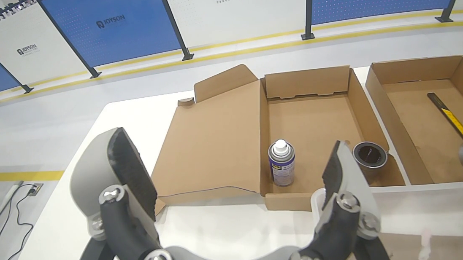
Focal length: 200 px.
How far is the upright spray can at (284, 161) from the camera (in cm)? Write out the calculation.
True size ≈ 3.9 cm
Opposite edges: (270, 165), (294, 160)
Size in the image = sqrt((294 - 270)^2 + (165 - 160)^2) = 25 px
Depth = focal length * true size / size in the image = 200 * 3.9 / 25 = 31.2 cm
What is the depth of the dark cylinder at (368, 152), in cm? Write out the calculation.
True size ≈ 5.2 cm
Opposite edges: (362, 142), (379, 170)
Size in the image = sqrt((379 - 362)^2 + (170 - 142)^2) = 33 px
Depth = focal length * true size / size in the image = 200 * 5.2 / 33 = 31.5 cm
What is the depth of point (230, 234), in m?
0.357
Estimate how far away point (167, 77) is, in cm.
229.3
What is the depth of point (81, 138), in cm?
188.6
